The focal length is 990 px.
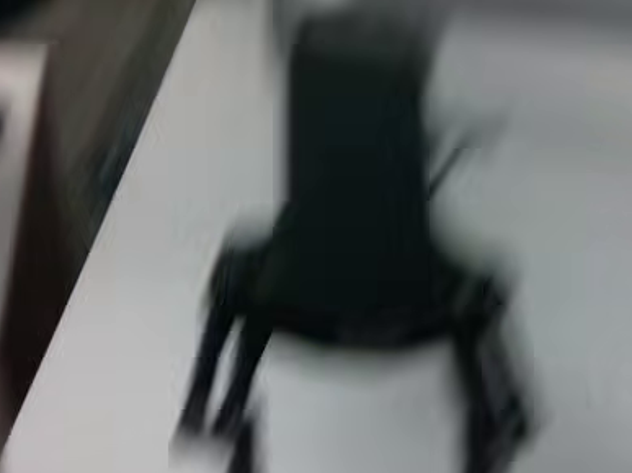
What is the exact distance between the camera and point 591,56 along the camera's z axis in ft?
2.234

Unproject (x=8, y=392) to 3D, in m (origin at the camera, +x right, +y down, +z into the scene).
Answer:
(-0.240, 0.123, 0.797)

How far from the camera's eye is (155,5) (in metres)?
2.016

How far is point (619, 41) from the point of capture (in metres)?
0.694

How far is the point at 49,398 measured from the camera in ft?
1.576

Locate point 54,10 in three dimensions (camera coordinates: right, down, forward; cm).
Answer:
(-50.2, -43.6, 199.7)

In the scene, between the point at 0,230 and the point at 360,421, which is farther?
the point at 0,230

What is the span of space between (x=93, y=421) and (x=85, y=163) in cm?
128.2

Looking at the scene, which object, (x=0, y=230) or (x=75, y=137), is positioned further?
(x=75, y=137)

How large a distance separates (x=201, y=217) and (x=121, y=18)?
4.948 feet

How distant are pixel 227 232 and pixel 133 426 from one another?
13.2 centimetres

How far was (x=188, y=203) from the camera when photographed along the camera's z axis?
1.885 ft

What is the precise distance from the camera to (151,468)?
454mm

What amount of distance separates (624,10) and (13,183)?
1.739 ft

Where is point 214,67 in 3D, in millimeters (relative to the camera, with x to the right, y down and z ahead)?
(-66, -110, 661)

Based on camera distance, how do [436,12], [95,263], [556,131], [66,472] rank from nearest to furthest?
[66,472]
[95,263]
[556,131]
[436,12]

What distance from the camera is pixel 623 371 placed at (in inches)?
19.54

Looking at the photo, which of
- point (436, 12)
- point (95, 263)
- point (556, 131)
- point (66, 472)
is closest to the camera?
point (66, 472)

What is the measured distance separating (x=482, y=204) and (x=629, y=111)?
0.138 meters

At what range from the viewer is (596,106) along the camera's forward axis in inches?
25.30

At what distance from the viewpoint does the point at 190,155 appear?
23.70 inches

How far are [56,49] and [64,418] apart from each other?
1551mm

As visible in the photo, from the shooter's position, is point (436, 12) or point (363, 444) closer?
point (363, 444)
